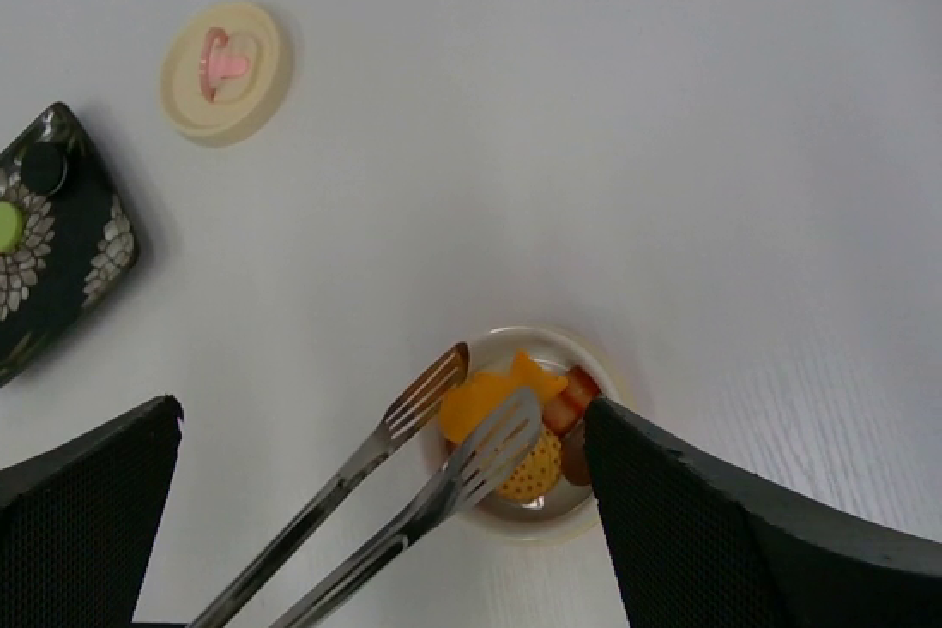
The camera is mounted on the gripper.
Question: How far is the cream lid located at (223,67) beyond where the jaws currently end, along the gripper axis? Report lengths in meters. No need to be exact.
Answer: Roughly 0.39 meters ahead of the tips.

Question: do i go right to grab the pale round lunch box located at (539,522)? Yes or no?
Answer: yes

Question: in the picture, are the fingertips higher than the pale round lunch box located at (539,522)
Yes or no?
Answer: Yes.

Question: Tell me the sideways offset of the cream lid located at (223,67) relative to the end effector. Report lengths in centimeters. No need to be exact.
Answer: 12 centimeters left to line up with the cream lid located at (223,67).

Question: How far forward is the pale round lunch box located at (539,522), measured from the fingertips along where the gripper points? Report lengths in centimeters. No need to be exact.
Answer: 6 centimeters.

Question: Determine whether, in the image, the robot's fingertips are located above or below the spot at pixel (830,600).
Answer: The robot's fingertips appear above the spot at pixel (830,600) in the image.

